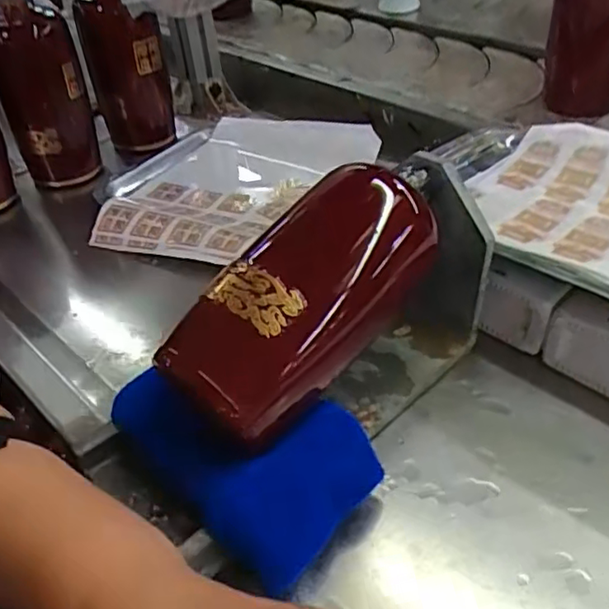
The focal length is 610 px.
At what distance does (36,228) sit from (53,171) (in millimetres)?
96

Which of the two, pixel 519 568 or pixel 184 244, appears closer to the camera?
pixel 519 568

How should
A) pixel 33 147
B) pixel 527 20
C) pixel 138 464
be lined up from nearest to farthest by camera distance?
pixel 138 464, pixel 33 147, pixel 527 20

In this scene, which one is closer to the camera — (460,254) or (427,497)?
(427,497)

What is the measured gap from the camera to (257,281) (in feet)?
0.982

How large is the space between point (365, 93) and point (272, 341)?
47.7 centimetres

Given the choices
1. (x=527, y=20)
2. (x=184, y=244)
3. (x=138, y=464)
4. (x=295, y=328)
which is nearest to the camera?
(x=295, y=328)

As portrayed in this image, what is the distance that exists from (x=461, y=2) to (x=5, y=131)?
649 millimetres

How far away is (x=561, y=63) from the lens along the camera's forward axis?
0.606 metres

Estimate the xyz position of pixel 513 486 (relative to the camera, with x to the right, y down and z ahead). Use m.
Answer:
(0.116, 0.101, 0.339)

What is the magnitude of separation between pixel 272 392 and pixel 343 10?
73.5 cm

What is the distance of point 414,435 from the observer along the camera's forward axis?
0.369 metres

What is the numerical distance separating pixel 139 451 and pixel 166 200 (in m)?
0.315

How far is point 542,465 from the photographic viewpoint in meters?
0.346

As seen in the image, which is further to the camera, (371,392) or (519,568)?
(371,392)

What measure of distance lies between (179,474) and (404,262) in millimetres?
168

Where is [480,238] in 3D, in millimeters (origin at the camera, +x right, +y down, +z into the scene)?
(107, -40, 370)

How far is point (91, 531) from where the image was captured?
0.248 m

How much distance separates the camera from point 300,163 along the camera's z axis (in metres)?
0.607

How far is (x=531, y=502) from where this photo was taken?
1.088 ft

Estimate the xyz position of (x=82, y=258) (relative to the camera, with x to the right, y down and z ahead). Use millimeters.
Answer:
(-194, -40, 536)

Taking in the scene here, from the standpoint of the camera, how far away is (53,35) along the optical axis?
0.574 m

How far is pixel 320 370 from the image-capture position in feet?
1.049
